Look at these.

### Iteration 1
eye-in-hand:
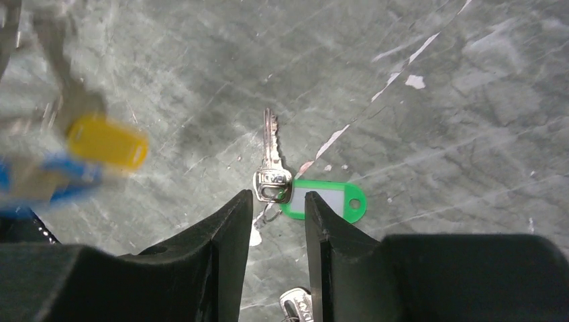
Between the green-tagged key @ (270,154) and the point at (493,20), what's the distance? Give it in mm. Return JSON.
{"estimate_mm": 123}
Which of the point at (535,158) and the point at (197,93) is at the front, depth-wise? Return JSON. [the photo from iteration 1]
{"estimate": "point at (535,158)"}
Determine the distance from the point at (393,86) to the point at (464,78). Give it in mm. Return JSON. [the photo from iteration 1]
{"estimate_mm": 31}

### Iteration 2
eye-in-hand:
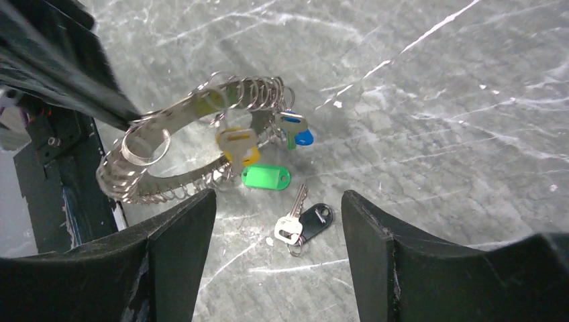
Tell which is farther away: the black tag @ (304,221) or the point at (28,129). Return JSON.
{"estimate": "point at (28,129)"}
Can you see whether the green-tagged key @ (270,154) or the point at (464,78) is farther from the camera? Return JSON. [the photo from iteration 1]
{"estimate": "green-tagged key @ (270,154)"}
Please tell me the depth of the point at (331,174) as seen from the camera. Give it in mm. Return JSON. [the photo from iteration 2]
{"estimate_mm": 263}
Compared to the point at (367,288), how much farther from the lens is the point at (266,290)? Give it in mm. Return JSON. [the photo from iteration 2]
{"estimate_mm": 153}
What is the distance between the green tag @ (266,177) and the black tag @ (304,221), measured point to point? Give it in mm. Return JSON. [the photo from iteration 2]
{"estimate_mm": 55}
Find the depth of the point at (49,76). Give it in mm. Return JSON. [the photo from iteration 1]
{"estimate_mm": 203}
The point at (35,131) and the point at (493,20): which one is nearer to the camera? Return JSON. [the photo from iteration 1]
{"estimate": "point at (493,20)"}
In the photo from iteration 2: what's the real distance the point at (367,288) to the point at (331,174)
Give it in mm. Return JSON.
{"estimate_mm": 164}
